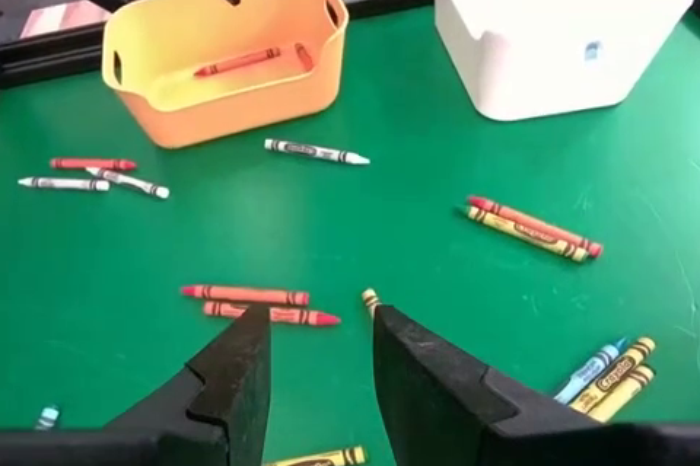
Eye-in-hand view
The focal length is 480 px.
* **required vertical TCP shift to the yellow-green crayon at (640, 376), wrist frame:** 0.098 meters down
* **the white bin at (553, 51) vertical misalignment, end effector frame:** 0.071 meters up
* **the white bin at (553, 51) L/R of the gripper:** right
